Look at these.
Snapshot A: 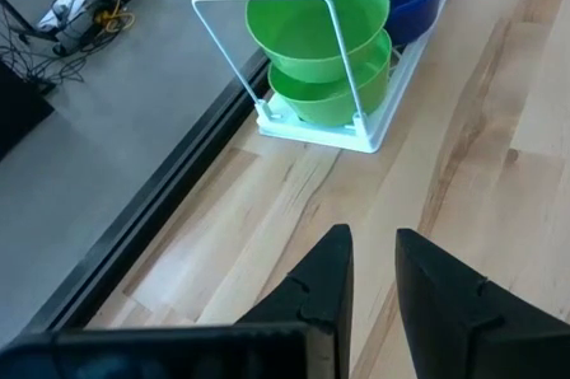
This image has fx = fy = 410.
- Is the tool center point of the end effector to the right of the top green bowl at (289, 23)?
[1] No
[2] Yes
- 2
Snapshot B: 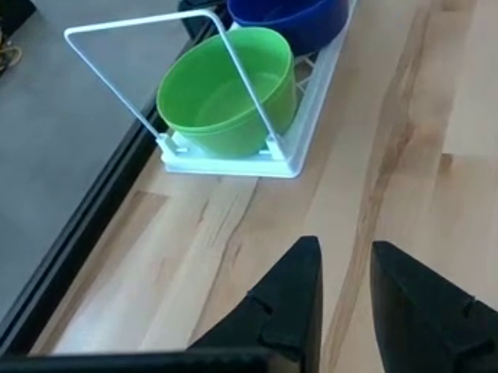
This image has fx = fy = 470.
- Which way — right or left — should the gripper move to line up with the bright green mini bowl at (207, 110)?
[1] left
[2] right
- 1
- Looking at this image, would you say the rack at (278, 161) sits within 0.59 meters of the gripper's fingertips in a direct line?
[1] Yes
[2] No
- 1
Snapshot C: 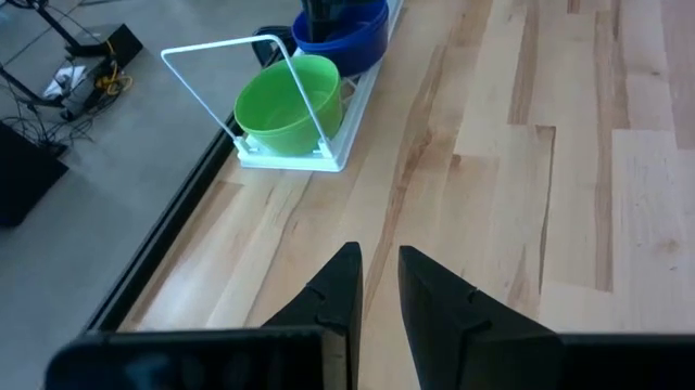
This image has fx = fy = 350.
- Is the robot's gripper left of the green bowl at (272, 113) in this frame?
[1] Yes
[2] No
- 2
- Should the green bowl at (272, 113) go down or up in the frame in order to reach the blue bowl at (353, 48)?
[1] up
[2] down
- 1
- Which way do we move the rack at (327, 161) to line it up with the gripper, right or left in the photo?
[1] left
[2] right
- 2
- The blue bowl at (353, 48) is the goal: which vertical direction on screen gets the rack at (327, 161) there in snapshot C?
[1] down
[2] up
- 2
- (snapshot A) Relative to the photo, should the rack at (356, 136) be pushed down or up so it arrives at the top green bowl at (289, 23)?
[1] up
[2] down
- 1
